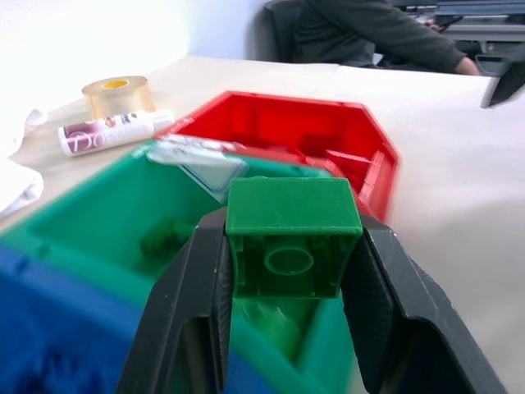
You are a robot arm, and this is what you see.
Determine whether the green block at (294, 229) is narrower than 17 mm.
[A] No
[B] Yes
[A]
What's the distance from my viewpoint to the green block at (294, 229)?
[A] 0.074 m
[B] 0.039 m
[A]
